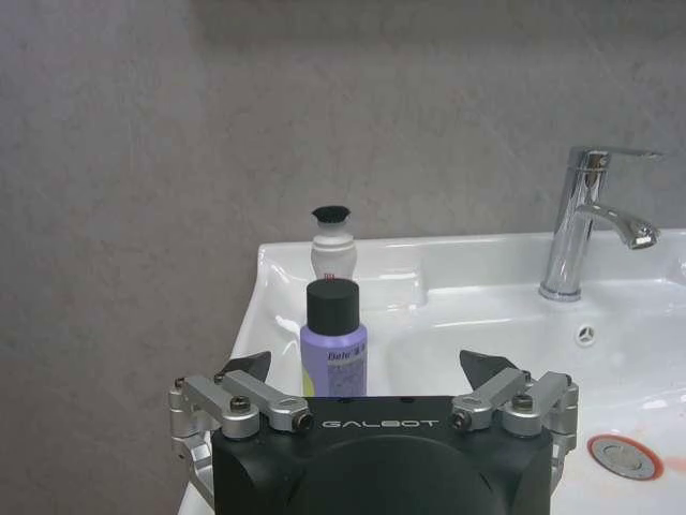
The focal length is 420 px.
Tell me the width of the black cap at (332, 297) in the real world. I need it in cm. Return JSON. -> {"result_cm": 3.3}
